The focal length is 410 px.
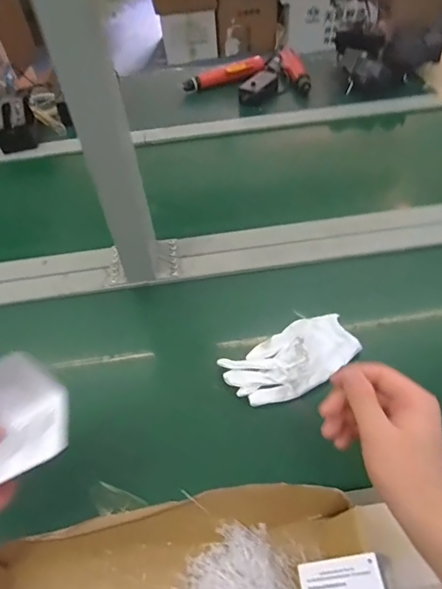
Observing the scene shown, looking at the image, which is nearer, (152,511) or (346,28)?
(152,511)

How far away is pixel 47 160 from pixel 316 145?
2.402 ft

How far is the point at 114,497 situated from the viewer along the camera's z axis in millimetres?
399

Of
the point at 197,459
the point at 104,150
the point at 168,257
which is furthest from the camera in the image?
the point at 197,459

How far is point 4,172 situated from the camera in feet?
2.961

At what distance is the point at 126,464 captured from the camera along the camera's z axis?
757 millimetres

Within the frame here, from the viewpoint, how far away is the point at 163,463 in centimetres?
77.9

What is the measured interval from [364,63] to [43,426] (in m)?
0.909

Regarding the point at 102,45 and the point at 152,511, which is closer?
the point at 152,511

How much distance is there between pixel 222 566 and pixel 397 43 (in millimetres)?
1009

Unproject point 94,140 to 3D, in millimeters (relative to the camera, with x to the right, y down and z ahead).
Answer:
(-136, -165, 442)

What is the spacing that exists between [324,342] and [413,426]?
17.1 cm

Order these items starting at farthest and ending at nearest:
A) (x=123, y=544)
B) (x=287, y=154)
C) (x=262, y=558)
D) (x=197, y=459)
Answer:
(x=287, y=154) → (x=197, y=459) → (x=123, y=544) → (x=262, y=558)

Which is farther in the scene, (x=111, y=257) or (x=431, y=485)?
(x=111, y=257)

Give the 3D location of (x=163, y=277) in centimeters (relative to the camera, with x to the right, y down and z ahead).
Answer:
(-8.1, -2.5, 57.9)

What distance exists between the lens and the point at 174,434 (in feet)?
2.598

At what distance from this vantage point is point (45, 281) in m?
0.622

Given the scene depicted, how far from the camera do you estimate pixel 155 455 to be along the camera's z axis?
2.554ft

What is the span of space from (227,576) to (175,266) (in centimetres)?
38.5

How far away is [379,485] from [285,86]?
89.0 centimetres

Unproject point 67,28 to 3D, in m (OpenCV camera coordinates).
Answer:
(-0.133, -0.230, 0.357)

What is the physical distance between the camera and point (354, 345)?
0.488 metres

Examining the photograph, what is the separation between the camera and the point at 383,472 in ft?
1.038
